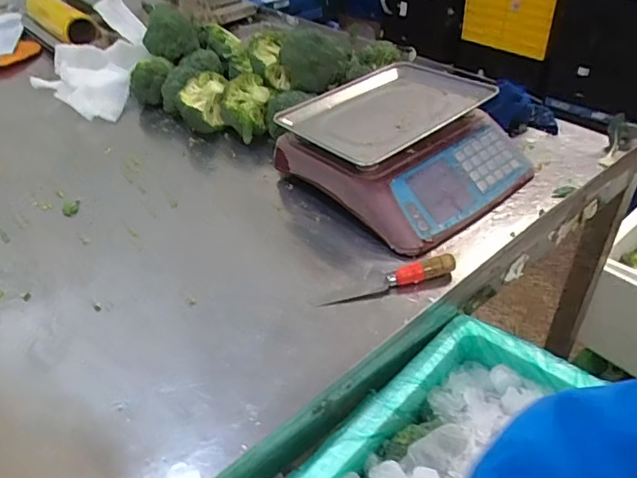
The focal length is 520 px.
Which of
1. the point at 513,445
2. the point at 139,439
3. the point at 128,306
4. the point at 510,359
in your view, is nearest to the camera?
the point at 513,445

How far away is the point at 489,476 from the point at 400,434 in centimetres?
24.7

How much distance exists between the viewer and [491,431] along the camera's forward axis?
0.567 m

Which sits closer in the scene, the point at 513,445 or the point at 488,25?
the point at 513,445

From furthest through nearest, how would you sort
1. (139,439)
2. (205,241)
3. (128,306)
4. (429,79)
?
(429,79) → (205,241) → (128,306) → (139,439)

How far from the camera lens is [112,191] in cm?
92.9

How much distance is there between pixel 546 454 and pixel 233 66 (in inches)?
39.40

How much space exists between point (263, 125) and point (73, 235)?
40.6cm

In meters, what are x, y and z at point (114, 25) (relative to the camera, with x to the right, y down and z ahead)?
(-0.477, -0.499, 1.214)

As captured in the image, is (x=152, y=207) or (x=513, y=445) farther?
(x=152, y=207)

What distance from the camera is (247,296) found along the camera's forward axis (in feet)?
2.339

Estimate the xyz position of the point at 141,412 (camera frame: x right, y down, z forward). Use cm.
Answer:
(-19.9, 19.6, 58.3)

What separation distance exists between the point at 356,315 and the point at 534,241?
290 mm

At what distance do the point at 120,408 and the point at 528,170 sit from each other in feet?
2.315

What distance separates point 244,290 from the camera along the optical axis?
28.42 inches

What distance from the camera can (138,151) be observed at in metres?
1.033

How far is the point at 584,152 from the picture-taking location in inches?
35.86

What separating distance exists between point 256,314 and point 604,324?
2.923ft

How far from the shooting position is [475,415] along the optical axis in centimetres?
59.2

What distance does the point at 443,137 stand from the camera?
82.6cm

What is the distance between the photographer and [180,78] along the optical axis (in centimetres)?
108.8

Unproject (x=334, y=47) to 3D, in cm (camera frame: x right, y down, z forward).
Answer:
(3.2, -39.2, 106.3)

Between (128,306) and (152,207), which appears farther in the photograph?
(152,207)
